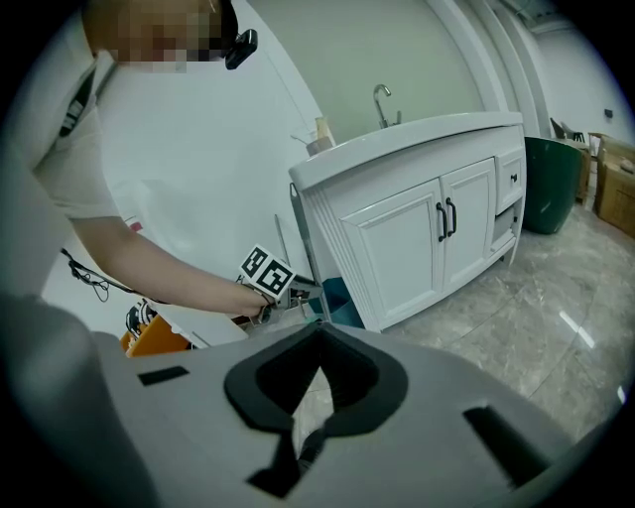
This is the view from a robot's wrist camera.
Is pixel (402, 243) nearer to the point the photo was taken from than pixel (378, 179)? Answer: Nope.
Which of the white vanity cabinet @ (437, 229) and pixel (430, 126) is at the front, depth-wise? Reply in plain English. Answer: Between the white vanity cabinet @ (437, 229) and pixel (430, 126), the one more in the foreground is pixel (430, 126).
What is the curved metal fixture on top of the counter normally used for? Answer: It is a faucet, used for running water into a sink.
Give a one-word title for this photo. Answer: Washroom
depth from camera for pixel (349, 229)
(in millimeters) Reply in plain English. Answer: Relative to the camera, pixel (349, 229) sits at a depth of 356mm.
Which one's further back, pixel (242, 212) or pixel (403, 169)? Reply in plain English. Answer: From the camera's viewpoint, the farther of pixel (242, 212) and pixel (403, 169) is pixel (242, 212).
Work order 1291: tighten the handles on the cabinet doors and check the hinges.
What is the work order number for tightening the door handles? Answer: The work order number is 1291.
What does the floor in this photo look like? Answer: It is a shiny grey floor with a marble-like pattern.
